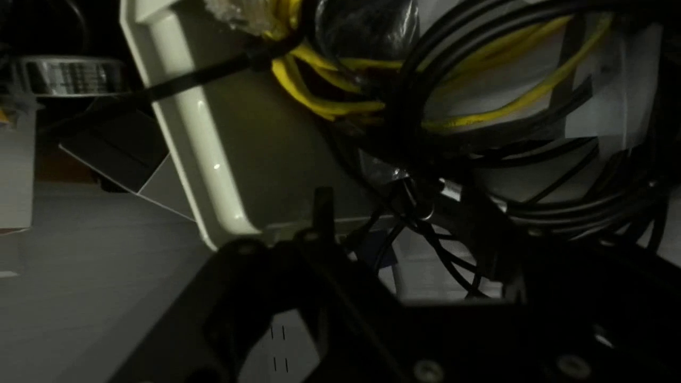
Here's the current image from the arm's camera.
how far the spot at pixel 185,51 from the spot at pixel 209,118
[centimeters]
2.6 centimetres.
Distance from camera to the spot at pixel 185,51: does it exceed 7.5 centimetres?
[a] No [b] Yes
b
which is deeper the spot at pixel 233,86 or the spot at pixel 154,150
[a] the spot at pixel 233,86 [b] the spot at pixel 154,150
b
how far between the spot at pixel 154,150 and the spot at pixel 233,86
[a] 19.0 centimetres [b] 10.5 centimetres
b
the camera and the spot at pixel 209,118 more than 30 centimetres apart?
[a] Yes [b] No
b
